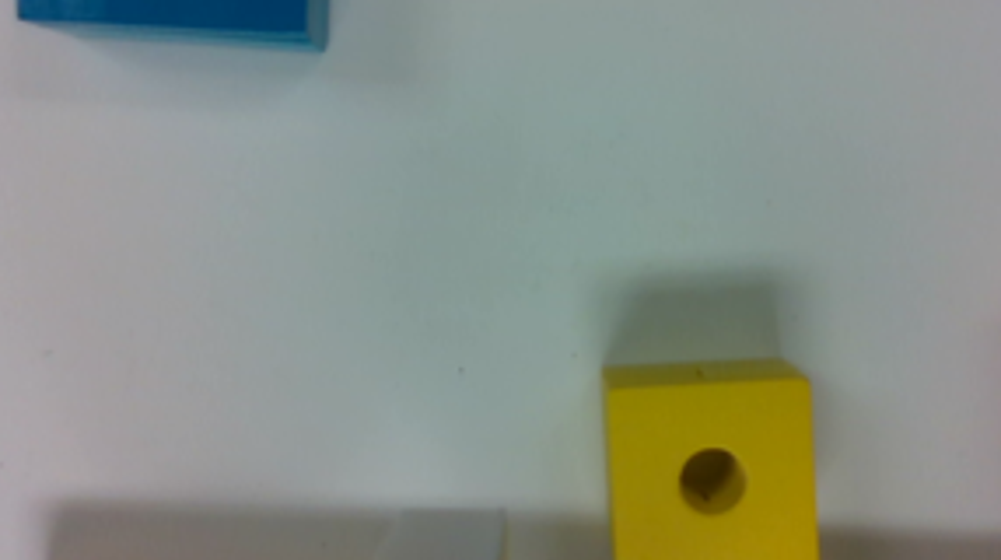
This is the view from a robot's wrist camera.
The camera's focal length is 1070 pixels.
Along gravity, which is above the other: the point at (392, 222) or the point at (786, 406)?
The point at (786, 406) is higher.
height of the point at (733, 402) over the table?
It's 1 inch up.
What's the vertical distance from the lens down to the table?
It's 11 inches up.
